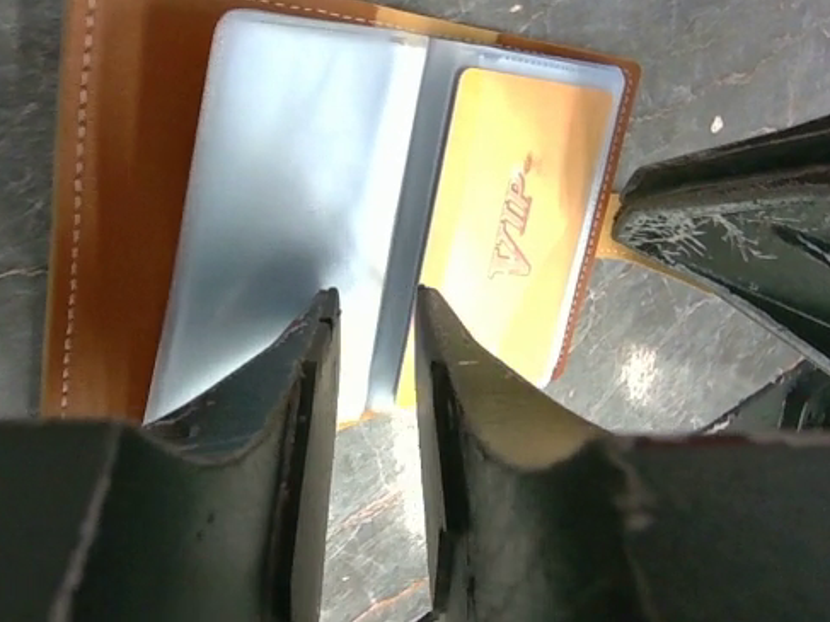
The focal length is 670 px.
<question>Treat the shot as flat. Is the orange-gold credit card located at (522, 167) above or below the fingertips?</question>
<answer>The orange-gold credit card located at (522, 167) appears above the fingertips in the shot.</answer>
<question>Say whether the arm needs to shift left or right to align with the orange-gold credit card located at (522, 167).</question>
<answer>Should be right.</answer>
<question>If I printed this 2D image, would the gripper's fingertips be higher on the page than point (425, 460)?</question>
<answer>Yes.</answer>
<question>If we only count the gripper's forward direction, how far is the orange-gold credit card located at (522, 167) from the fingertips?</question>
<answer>0.035 m ahead.</answer>
